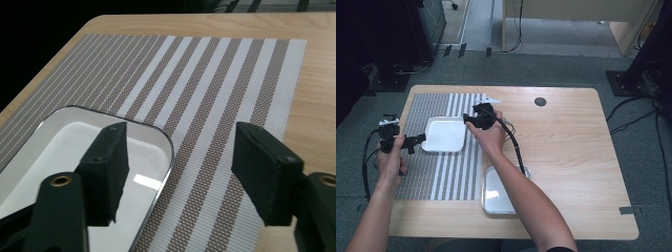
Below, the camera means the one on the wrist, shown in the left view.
### Can you see whether the surface at 80,44 or the mat @ 212,79 is farther from the camera?
surface at 80,44

### Checking: how far is the surface at 251,21 from my camera right now in millimeters? Number only.
247

### How much depth separates the surface at 200,213 from the surface at 213,143 in millimeters? Number only.
27

